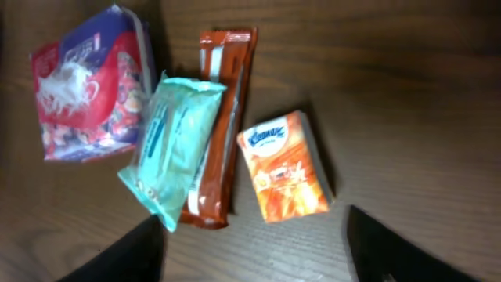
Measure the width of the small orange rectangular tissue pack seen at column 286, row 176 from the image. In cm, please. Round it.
5cm.
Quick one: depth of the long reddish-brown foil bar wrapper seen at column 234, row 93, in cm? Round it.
21cm.
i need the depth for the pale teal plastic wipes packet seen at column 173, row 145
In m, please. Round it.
0.20m.
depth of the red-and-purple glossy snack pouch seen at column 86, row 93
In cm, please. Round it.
22cm.
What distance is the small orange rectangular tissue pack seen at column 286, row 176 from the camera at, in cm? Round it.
18cm.
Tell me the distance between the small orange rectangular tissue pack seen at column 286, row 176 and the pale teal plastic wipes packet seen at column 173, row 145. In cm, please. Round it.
9cm.
